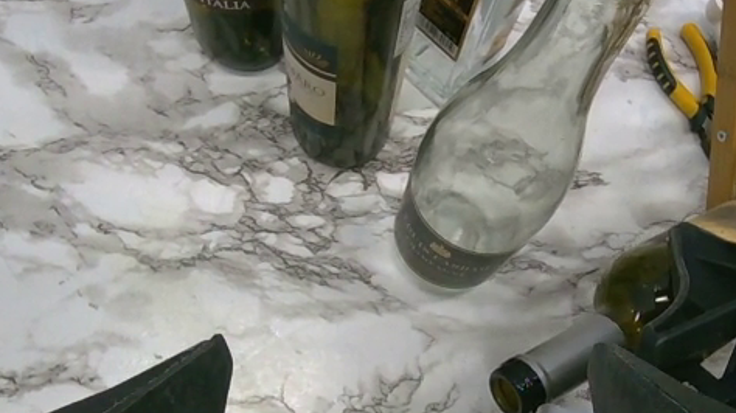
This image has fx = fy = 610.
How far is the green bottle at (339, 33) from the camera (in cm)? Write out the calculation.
True size ≈ 6.9 cm
Edges: (283, 33), (413, 33)
Apparent size = 413 − 283 = 130 px
Depth = focal length × true size / apparent size = 610 × 6.9 / 130 = 32.4 cm
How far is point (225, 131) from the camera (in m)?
0.44
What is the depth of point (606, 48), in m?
0.21
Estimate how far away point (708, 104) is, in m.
0.52
